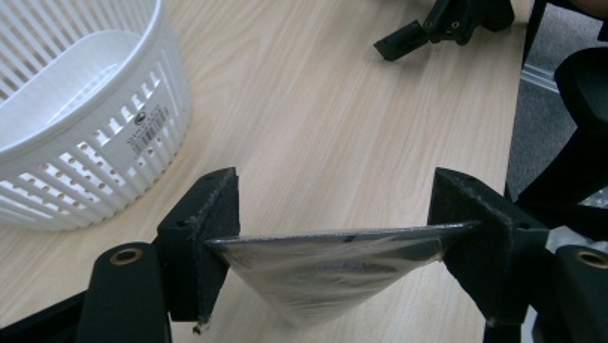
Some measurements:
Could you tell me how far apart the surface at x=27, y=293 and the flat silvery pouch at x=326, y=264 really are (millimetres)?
209 mm
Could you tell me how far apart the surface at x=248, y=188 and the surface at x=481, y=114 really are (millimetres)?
210 mm
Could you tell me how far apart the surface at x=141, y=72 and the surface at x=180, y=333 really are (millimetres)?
146 mm
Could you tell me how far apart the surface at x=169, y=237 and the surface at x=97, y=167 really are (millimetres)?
122 mm
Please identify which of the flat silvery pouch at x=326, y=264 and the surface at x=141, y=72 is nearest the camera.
the flat silvery pouch at x=326, y=264
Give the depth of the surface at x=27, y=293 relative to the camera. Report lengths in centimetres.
19.1 cm
